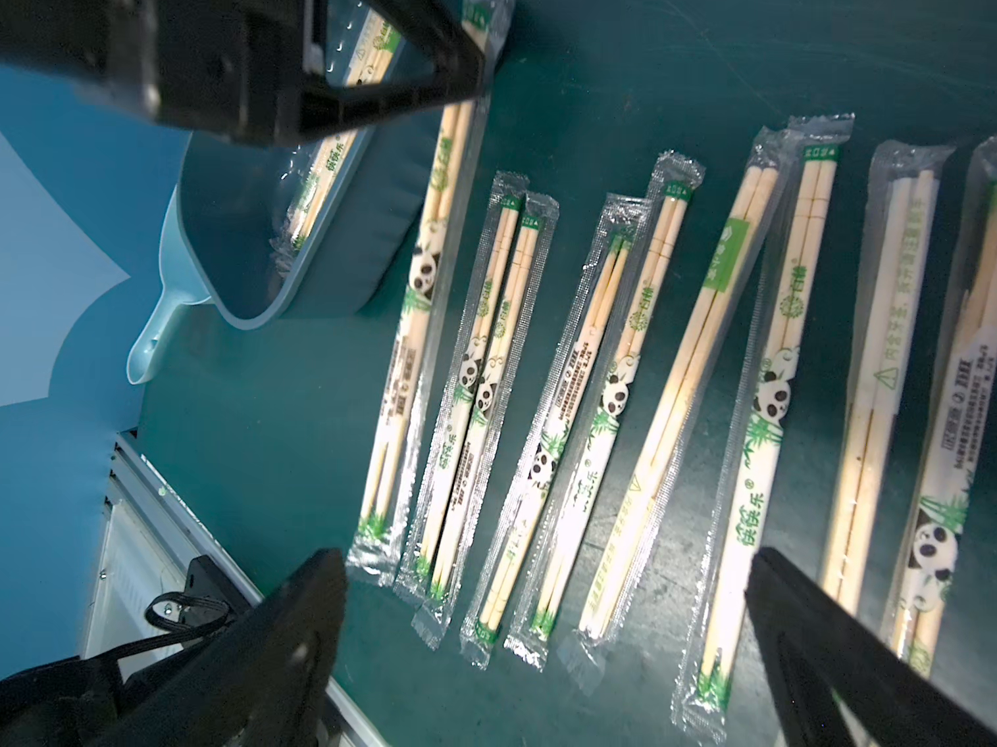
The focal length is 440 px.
- forward reach from the jaw tips to the solid green label near <736, 227>: 116 mm
- fingertips to the light blue scoop near <183, 285>: 422 mm
- fingertip-to-solid green label near <736, 227> lateral offset: 79 mm to the right
